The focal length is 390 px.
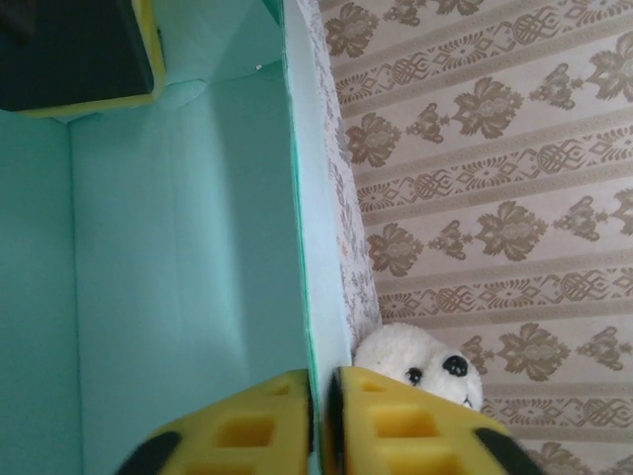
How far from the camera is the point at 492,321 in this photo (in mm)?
454

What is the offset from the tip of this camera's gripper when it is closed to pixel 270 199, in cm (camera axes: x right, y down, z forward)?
(-2.1, -5.1, 6.7)

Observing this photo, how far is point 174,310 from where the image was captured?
0.162 meters

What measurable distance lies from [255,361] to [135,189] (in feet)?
0.307

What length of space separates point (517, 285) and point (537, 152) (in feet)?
0.490

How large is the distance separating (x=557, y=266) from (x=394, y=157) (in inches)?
8.73

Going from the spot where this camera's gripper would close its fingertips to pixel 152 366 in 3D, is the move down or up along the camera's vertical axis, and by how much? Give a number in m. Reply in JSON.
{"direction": "down", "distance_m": 0.019}

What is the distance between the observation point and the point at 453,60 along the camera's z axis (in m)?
0.442

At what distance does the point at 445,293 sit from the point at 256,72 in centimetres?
38.5

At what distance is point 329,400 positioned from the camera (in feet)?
0.246

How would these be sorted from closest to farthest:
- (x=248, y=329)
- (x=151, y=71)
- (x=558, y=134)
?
(x=151, y=71) → (x=248, y=329) → (x=558, y=134)

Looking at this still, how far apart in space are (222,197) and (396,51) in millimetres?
391

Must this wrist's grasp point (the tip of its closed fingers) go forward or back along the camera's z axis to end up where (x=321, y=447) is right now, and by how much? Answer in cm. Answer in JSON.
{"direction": "back", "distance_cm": 1.8}

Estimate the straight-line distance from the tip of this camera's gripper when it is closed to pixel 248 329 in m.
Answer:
0.068

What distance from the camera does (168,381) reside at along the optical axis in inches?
6.23

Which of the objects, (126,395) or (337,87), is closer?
(126,395)

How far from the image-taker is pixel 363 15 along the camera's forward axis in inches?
18.80

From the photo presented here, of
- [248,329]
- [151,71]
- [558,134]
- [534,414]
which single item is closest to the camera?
[151,71]

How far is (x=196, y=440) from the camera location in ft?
0.198

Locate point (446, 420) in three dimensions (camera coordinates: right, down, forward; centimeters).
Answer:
(2.1, 3.1, 6.5)

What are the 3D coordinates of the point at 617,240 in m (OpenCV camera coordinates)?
(0.311, 0.004, 0.398)

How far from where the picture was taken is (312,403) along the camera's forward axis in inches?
2.91

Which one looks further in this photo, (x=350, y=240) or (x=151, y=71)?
(x=350, y=240)

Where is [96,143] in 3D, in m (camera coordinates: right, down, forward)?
(-0.103, -0.043, 0.176)

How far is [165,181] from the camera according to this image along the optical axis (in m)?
0.171

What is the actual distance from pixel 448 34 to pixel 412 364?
14.48 inches
